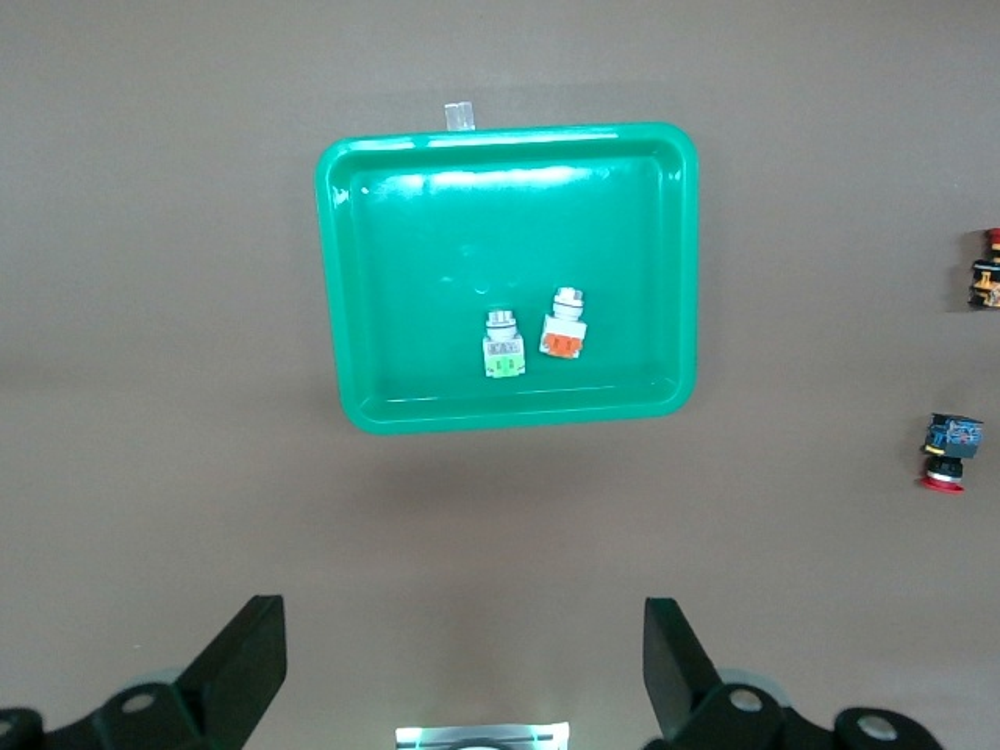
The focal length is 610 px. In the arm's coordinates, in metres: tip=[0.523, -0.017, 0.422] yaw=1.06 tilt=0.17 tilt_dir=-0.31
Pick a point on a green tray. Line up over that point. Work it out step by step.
Green tray: pixel (407, 236)
Spot straight below the gripper: (478, 334)
Offset right in the image ≈ -0.063 m
Offset up in the image ≈ 0.093 m
Image right, in the arm's axes = (cos(yaw), sin(yaw)) = (cos(1.06), sin(1.06)) = (0.489, 0.872)
Image up, in the arm's axes = (-sin(yaw), cos(yaw)) = (-0.872, 0.489)
Move = offset right × image right + offset up × image up = -0.063 × (0.489, 0.872) + 0.093 × (-0.872, 0.489) = (-0.112, -0.009) m
New position = tip + move = (0.523, -0.017) + (-0.112, -0.009) = (0.411, -0.026) m
Distance to move = √((-0.112)² + (-0.009)²) = 0.112 m
Lined up before the move (within 0.02 m)? 0.112 ≥ 0.02, so no
